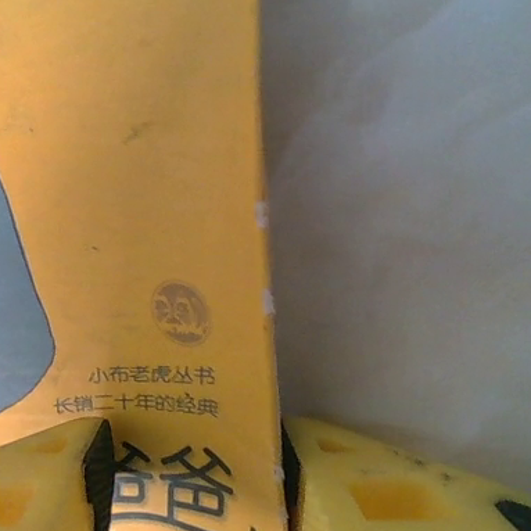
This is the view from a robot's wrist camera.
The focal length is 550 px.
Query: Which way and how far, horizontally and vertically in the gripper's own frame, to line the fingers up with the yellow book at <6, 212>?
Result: left by 32 millimetres, up by 36 millimetres
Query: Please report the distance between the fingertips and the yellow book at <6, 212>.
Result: about 51 millimetres
